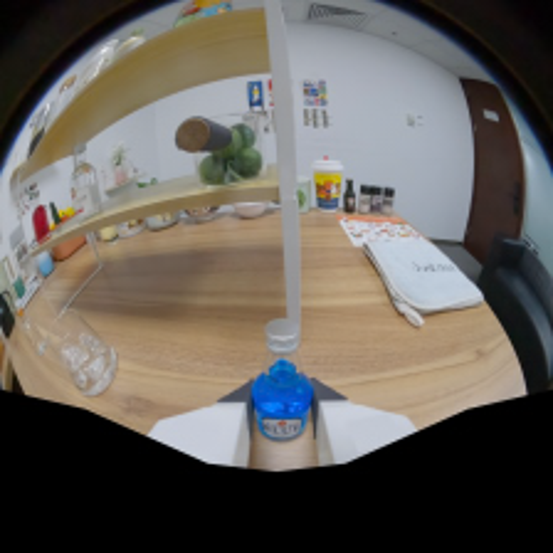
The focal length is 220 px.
Looking through the camera, the counter at (248, 309) is about 27.2 centimetres away.
Comparing the point at (401, 196) with the point at (216, 314), the nearer to the camera is the point at (216, 314).
Between the point at (164, 141) and the point at (349, 364), the one that lies farther from the camera is the point at (164, 141).
The point at (319, 196) is at a depth of 55.9 centimetres.
The picture puts the point at (339, 151) at a depth of 163.6 centimetres.
The distance from the camera to the point at (144, 285) is 33.6 centimetres.
